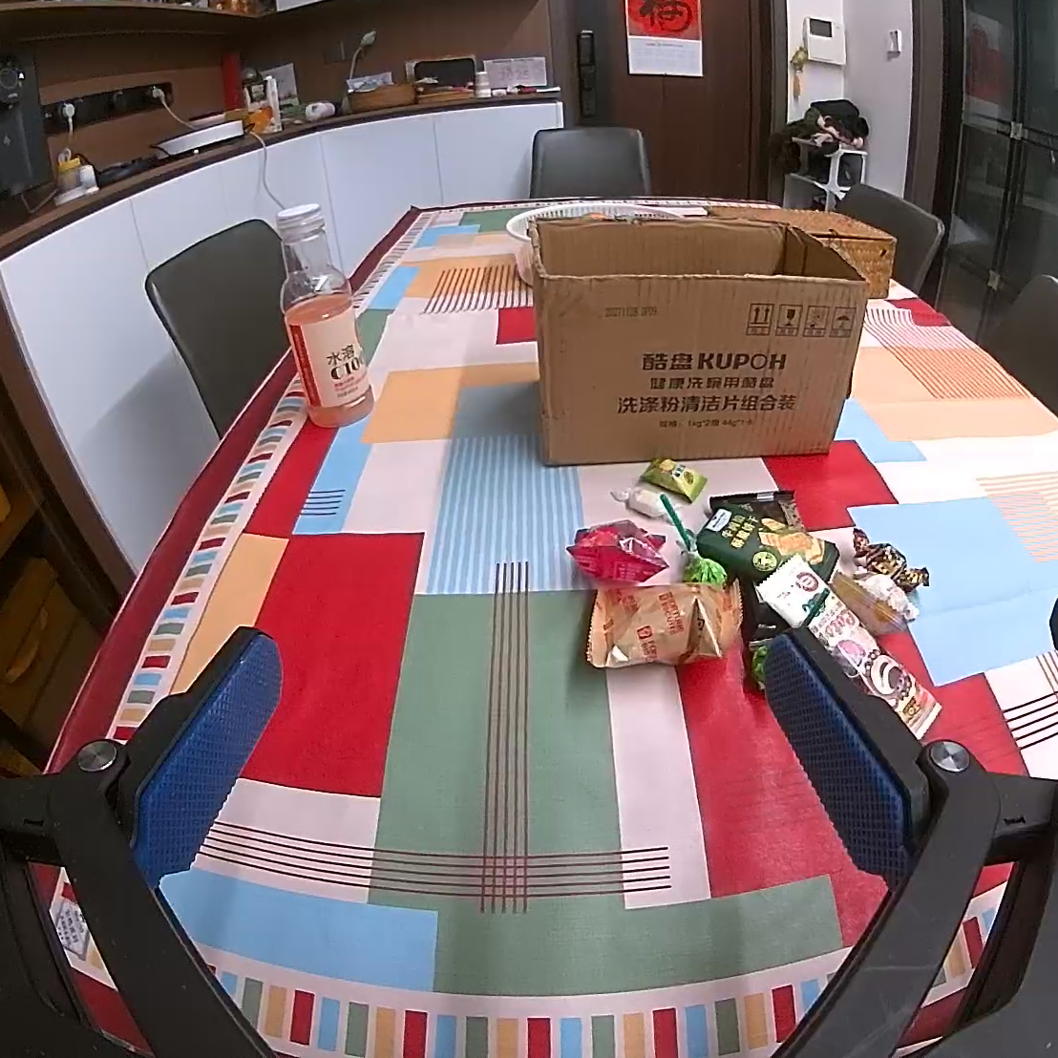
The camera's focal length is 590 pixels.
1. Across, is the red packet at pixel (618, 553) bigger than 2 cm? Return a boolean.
True
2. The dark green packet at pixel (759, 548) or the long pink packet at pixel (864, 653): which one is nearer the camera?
The long pink packet
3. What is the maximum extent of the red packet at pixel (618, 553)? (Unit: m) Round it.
0.05 m
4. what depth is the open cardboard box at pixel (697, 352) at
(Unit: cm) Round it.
37 cm
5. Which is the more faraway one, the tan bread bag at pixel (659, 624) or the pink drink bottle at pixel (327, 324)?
The pink drink bottle
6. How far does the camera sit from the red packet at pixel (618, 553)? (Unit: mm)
315 mm
